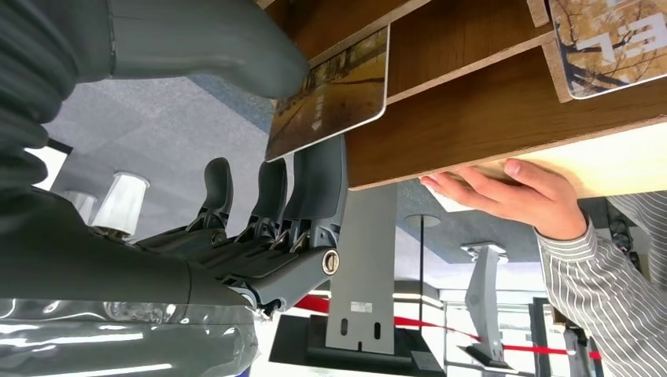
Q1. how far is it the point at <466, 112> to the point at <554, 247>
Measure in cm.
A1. 39.3 cm

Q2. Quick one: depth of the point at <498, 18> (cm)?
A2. 9.9 cm

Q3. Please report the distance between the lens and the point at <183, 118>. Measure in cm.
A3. 161.2 cm

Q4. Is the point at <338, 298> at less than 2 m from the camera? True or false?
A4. true

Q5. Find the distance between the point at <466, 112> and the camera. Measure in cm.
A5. 12.9 cm

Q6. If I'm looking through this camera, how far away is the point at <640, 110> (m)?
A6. 0.089 m

